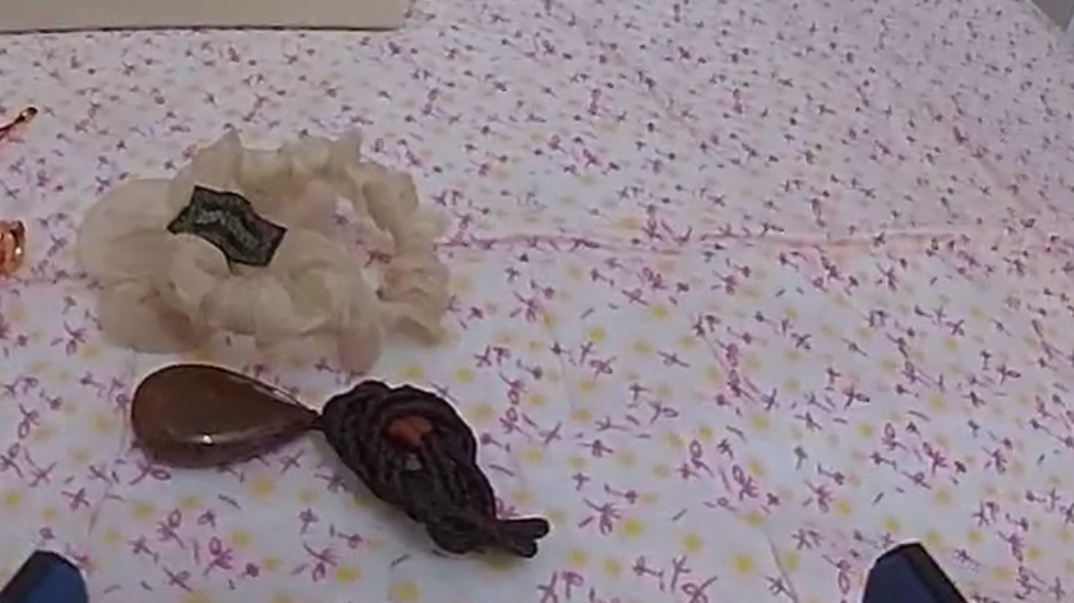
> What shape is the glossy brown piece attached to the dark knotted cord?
It is shaped like a teardrop, rounded at one end and tapering to a point at the other.
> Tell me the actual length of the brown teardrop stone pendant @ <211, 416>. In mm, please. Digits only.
40
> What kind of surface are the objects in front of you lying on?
They are lying on a white cloth printed with small pink-purple floral sprigs and yellow dots.
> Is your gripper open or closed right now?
It's open.
